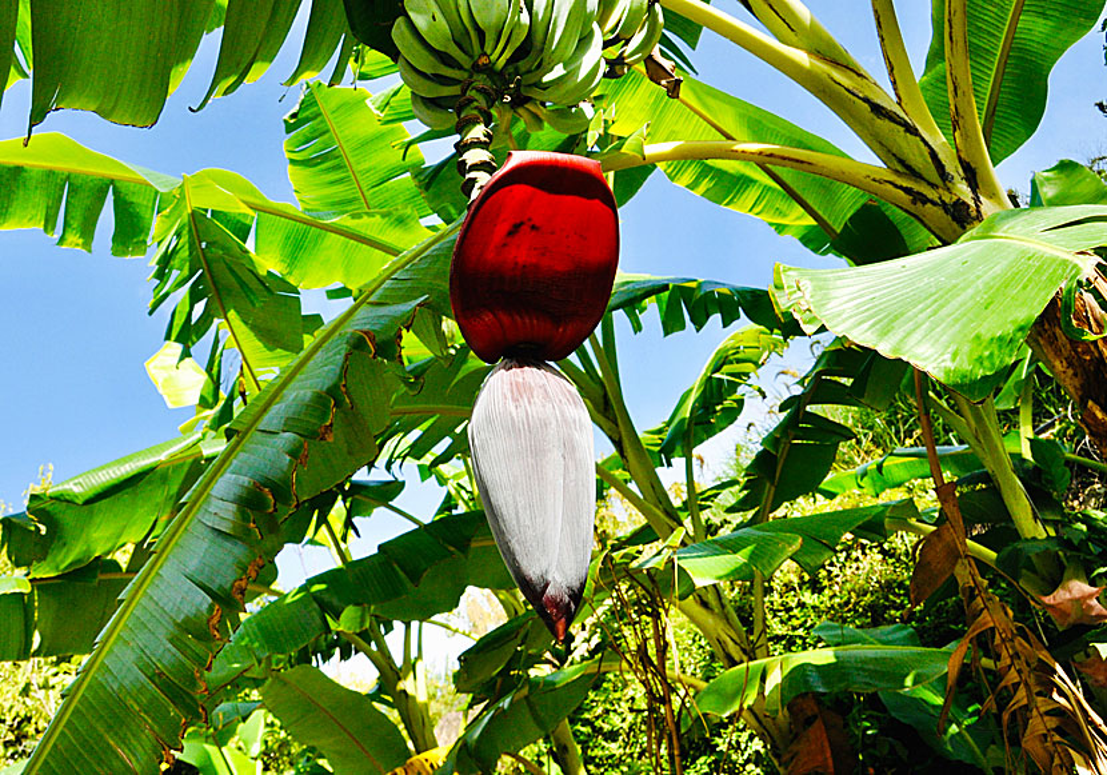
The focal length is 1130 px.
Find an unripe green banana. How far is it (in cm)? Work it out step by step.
Location: (572, 74)
Edge pixels: (543, 100), (602, 44)
Apparent size = √((602 - 543)² + (100 - 44)²) = 81 px
Physical size ≈ 7.8 cm
Distance = focal length × physical size / apparent size = 1130 × 7.8 / 81 = 108.8 cm
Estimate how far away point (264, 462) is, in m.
1.447
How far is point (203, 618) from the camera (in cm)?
131.9
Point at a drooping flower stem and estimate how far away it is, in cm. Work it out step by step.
Location: (475, 136)
Edge pixels: (471, 202), (476, 80)
Apparent size = √((476 - 471)² + (202 - 80)²) = 122 px
Physical size ≈ 9.1 cm
Distance = focal length × physical size / apparent size = 1130 × 9.1 / 122 = 84.3 cm
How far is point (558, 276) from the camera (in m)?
0.791
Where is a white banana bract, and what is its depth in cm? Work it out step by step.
Location: (536, 483)
Edge pixels: (518, 360), (560, 638)
Apparent size = √((560 - 518)² + (638 - 360)²) = 281 px
Physical size ≈ 19.0 cm
Distance = focal length × physical size / apparent size = 1130 × 19.0 / 281 = 76.4 cm
